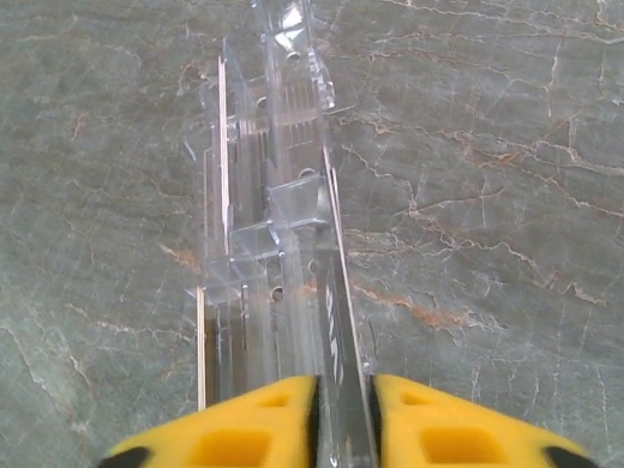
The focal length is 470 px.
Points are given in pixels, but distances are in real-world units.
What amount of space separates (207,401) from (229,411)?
0.169 meters

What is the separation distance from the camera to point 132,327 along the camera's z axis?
0.880 ft

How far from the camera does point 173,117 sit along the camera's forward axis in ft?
1.042

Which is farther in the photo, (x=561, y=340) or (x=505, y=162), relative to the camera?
(x=505, y=162)

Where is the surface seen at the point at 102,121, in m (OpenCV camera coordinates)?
(-0.148, -0.080, 0.339)

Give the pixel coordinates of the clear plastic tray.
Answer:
(274,211)

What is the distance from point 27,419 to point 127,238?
0.365 feet

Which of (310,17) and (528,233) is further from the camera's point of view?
(310,17)

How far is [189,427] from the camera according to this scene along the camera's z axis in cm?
7.1

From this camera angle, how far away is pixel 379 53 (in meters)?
0.279

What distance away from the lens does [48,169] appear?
0.340 metres

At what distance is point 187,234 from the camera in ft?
0.911

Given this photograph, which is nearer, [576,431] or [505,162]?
[576,431]

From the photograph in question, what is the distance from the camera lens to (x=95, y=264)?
293mm

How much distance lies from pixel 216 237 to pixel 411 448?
8.53 inches

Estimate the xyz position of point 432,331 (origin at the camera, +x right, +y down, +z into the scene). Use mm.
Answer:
(55, 44, 211)

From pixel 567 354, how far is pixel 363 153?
141 mm

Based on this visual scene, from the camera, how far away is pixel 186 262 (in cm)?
27.1
